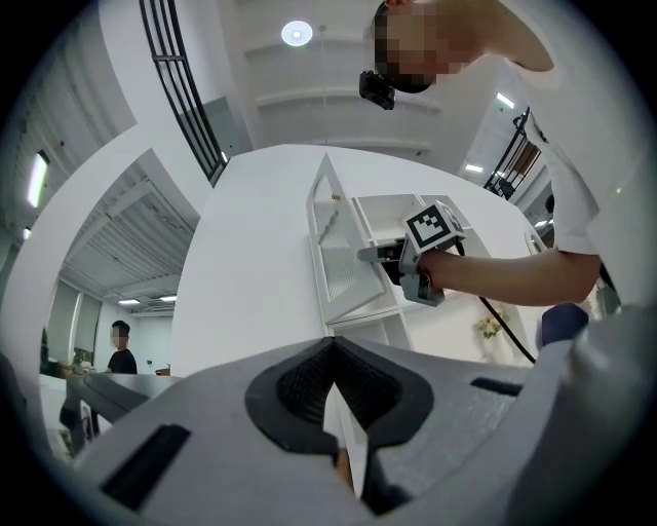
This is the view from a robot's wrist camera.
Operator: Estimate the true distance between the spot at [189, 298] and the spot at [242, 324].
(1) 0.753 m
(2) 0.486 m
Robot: (2) 0.486 m
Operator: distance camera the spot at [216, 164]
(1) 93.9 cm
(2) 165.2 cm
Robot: (2) 165.2 cm
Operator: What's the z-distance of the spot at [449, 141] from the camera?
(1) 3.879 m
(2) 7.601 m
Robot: (1) 3.879 m
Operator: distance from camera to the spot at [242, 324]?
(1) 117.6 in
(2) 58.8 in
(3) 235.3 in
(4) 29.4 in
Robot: (4) 29.4 in
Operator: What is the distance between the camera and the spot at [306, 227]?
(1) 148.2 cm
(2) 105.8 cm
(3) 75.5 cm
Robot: (2) 105.8 cm
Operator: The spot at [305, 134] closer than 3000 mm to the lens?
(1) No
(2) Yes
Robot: (1) No
